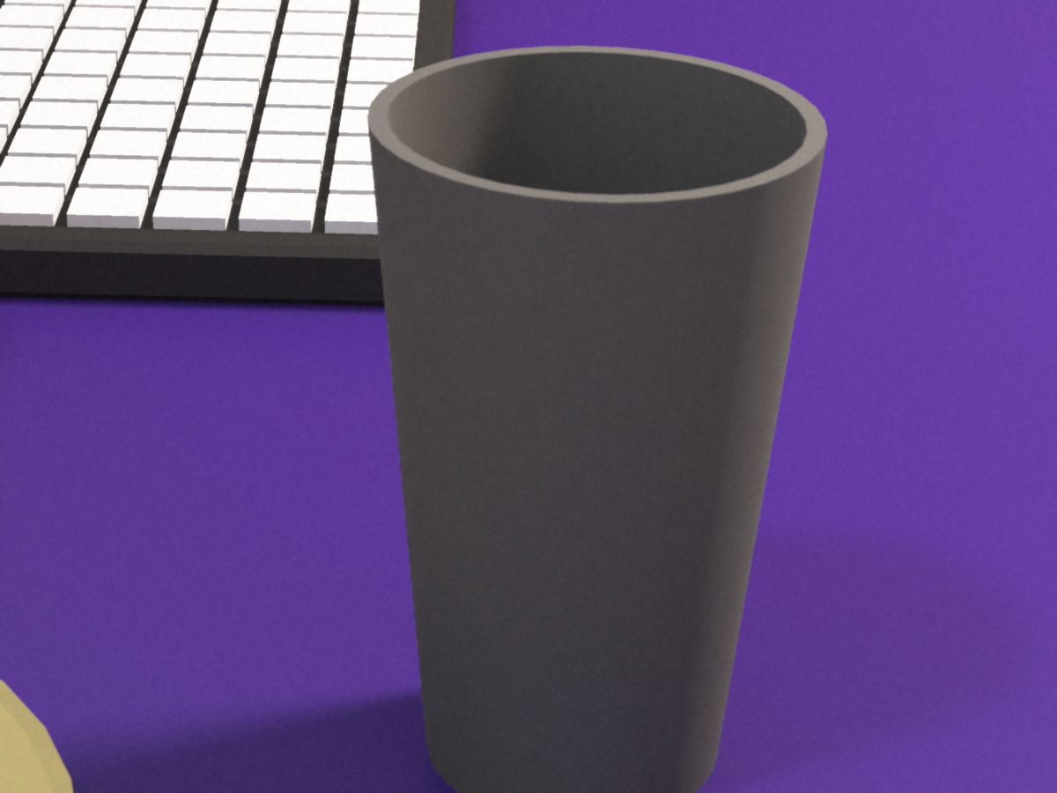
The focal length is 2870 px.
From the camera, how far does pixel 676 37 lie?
0.816 meters

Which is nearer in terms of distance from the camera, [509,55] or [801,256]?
[801,256]

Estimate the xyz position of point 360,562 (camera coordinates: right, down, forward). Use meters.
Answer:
(-0.031, 0.031, 0.529)

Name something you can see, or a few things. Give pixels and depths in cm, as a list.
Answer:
- cup (586, 396): 41.3 cm

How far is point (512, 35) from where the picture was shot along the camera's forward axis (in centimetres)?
81.3

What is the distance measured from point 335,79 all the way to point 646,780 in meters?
0.312

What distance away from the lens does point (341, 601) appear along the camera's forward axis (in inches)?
20.31

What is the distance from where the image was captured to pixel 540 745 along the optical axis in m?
0.446

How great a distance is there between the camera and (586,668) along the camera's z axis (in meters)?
0.438

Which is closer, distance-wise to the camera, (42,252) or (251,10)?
(42,252)

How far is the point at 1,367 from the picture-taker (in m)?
0.602

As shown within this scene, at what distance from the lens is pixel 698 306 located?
16.12 inches

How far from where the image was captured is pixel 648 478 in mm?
422

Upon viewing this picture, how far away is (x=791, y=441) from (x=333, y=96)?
18.8 centimetres

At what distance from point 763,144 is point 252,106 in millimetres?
281

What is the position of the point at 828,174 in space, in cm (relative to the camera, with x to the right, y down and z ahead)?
(7.5, -5.6, 72.0)

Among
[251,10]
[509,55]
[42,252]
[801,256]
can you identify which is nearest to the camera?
[801,256]

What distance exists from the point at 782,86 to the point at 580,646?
0.301ft
